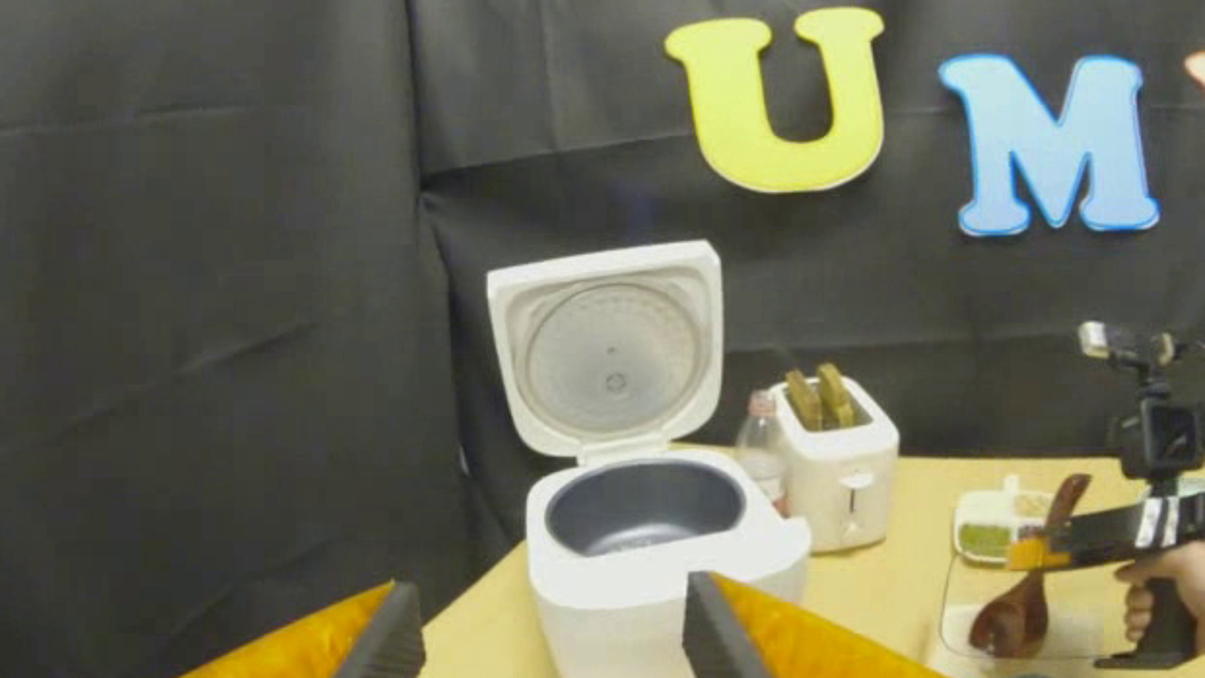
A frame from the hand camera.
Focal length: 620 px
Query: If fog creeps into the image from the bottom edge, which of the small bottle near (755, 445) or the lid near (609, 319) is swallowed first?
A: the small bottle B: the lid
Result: A
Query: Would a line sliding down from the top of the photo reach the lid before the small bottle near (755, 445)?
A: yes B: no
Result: A
